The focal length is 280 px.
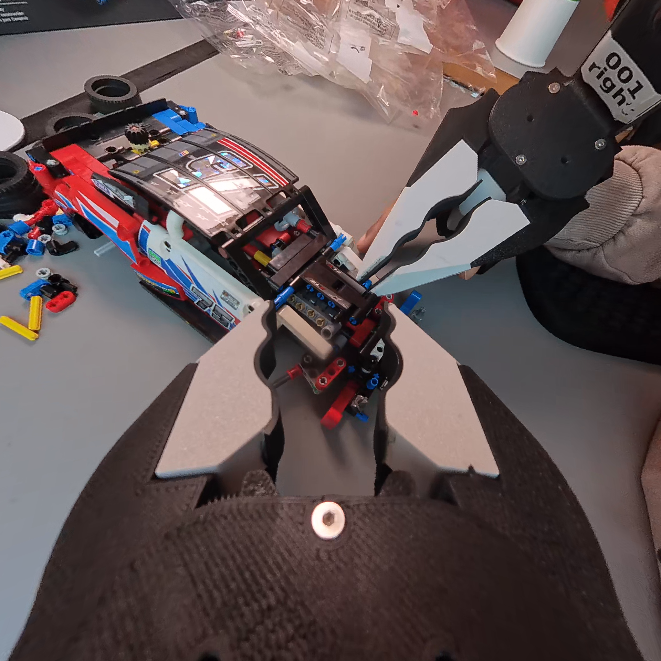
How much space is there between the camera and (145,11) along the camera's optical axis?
338 mm

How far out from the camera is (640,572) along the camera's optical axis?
17.6cm

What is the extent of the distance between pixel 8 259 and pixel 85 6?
13.29 inches

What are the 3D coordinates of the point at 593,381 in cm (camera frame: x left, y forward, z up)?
(-22.4, 23.6, -4.3)

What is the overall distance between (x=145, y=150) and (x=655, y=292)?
45.8 cm

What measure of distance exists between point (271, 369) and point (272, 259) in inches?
3.08

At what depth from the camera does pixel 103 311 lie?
0.18m

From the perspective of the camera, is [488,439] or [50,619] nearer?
[50,619]

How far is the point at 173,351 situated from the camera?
0.591 ft

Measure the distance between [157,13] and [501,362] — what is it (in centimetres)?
56.4

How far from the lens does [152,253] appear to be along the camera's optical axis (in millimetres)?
166

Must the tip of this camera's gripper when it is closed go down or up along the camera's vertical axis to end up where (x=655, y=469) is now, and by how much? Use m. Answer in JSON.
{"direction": "down", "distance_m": 0.114}

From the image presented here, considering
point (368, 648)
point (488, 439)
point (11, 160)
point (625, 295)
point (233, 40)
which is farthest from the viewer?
point (233, 40)

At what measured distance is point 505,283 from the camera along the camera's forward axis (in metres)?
0.27

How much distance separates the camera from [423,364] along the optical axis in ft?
0.30

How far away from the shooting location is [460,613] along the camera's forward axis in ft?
0.13

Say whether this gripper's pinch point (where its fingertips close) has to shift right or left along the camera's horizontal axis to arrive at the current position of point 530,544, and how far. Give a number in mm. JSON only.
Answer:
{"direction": "right", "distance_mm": 36}

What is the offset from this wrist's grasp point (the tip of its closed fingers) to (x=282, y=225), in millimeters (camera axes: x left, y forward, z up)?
(29, 17, 50)

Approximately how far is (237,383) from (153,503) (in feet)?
0.11

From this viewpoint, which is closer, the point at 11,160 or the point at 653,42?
the point at 653,42

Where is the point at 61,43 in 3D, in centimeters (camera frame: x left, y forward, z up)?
(28.5, 29.5, 30.5)

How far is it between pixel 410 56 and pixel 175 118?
32.6cm

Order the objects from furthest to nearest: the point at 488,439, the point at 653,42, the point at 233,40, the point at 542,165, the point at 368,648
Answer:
the point at 233,40 → the point at 542,165 → the point at 653,42 → the point at 488,439 → the point at 368,648

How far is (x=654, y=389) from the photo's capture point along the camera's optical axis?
0.806ft

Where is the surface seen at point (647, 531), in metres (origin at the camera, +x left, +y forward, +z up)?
(-0.215, 0.189, -0.137)

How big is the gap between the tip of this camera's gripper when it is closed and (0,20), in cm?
45.3

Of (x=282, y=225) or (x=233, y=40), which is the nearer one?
(x=282, y=225)
